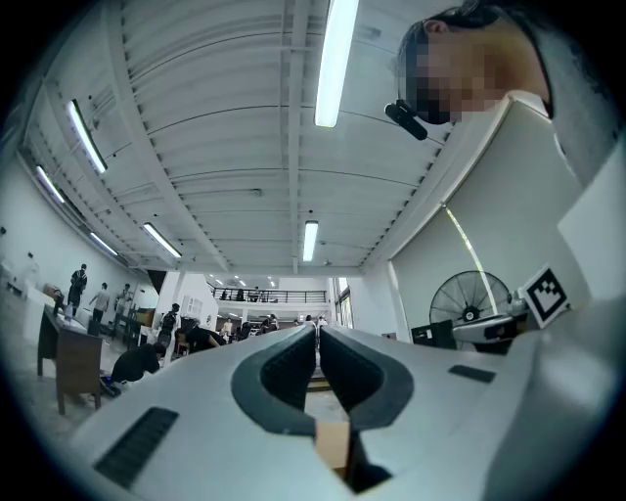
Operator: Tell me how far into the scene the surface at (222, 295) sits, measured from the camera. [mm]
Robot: around 6204 millimetres
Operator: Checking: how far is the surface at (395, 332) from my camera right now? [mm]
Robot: around 2521 millimetres
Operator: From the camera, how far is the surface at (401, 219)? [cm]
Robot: around 236.8 centimetres
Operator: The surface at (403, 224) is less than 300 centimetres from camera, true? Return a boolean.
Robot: true
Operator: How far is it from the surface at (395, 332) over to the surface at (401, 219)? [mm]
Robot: around 2210 millimetres
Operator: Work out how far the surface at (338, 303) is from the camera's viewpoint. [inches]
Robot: around 251.9 inches
